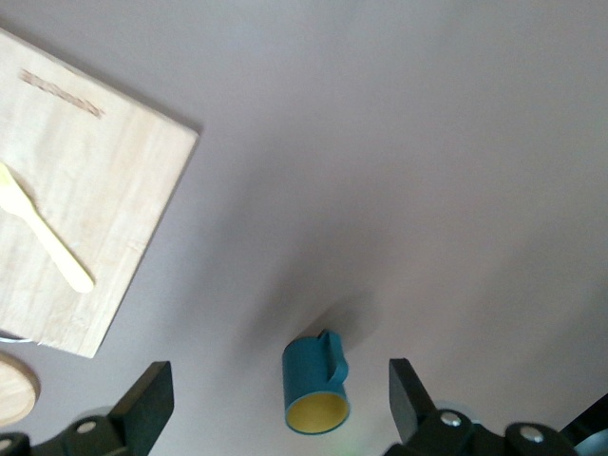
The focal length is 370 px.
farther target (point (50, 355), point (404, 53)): point (50, 355)
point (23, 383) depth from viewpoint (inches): 18.4
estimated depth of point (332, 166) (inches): 15.8
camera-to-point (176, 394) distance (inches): 20.8
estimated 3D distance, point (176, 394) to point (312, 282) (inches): 10.5
